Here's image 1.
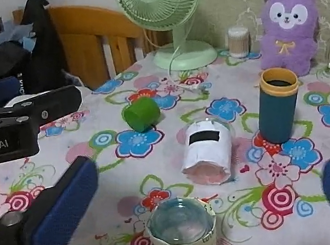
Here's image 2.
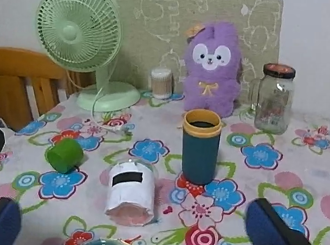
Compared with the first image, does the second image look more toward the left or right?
right
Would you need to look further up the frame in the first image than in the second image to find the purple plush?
yes
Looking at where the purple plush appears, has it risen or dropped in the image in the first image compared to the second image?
risen
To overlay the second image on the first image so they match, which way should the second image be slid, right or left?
right
